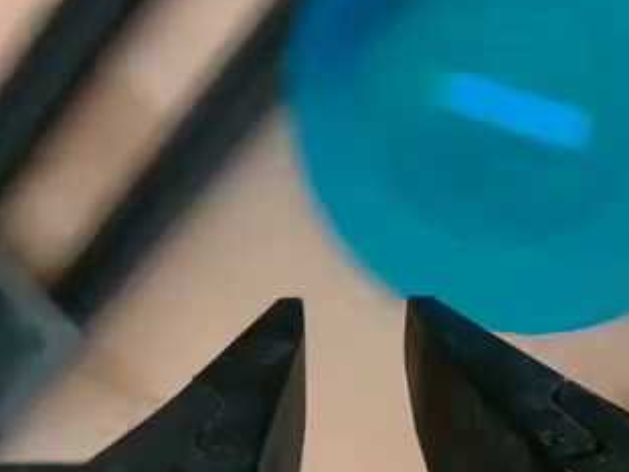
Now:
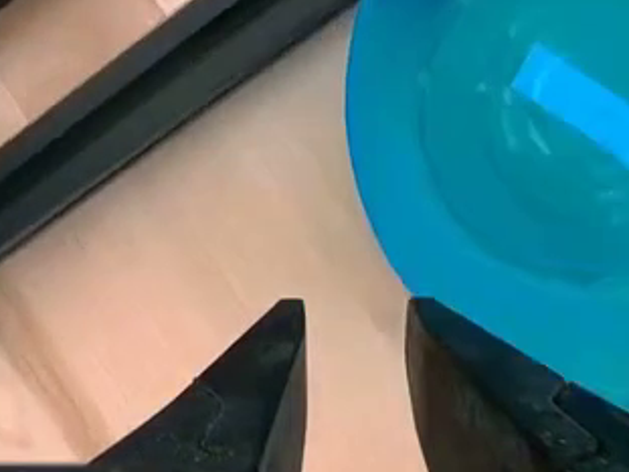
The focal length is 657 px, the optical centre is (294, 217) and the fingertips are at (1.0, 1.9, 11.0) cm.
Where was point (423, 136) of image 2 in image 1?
[380, 161]
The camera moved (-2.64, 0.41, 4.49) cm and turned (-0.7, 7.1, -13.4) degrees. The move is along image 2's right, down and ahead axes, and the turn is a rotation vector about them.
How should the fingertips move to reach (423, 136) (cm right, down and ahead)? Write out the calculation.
In image 1: (380, 161)
Lens distortion: small
With the camera's turn undone = (380, 161) rotated by (0.7, -7.1, 13.4) degrees = (310, 165)
Parallax in x = 310 − 423 = -113 px
Pixels from centre = 310 − 294 = 16 px
Depth = (focal length × move right − pixels from centre × move ahead) / parallax = (657 × (-2.64) − 16 × 4.49) / (-113) = (-1734.48 − 71.84) / (-113) = -1806.32 / (-113) = 16.0 cm
Right of the camera = (x − centre x) × depth / focal length = (423 − 294) × 16.0 / 657 = 3.1 cm
Down from the camera = (y − centre y) × depth / focal length = (136 − 217) × 16.0 / 657 = -2.0 cm
Offset = (right, down, depth) − fingertips = (3.1, -2.0, 16.0) − (1.0, 1.9, 11.0) = (2.1, -3.9, 5.0) cm
If I closed now, would that point be between the fingertips? no
